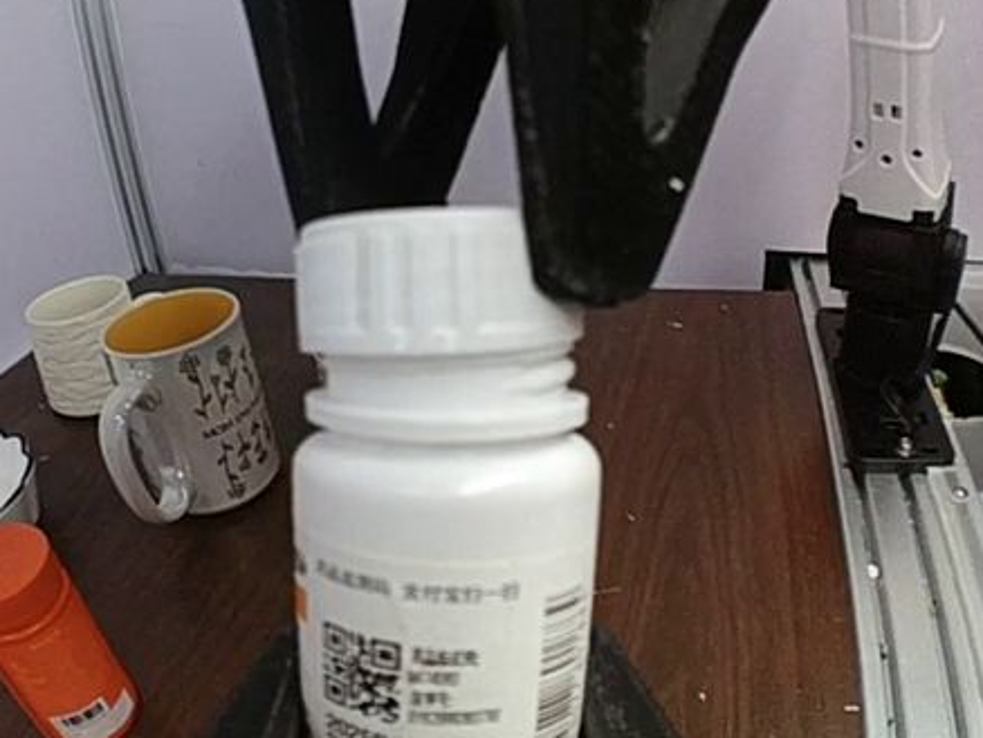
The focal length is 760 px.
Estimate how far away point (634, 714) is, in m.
0.068
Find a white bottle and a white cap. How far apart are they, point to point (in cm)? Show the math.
White bottle: pixel (449, 478), depth ≈ 6.3 cm
White cap: pixel (400, 281), depth ≈ 6.5 cm
Difference across the image ≈ 1.7 cm
Depth difference = 6.5 − 6.3 = 0.2 cm
Distance = √(difference across the image² + depth difference²) = √(1.7² + 0.2²) = 1.7 cm
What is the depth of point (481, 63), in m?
0.110
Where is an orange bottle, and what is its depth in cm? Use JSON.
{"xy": [12, 591], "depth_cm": 24.3}
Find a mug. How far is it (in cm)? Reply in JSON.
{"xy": [185, 434], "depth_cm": 40.6}
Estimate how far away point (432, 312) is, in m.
0.064
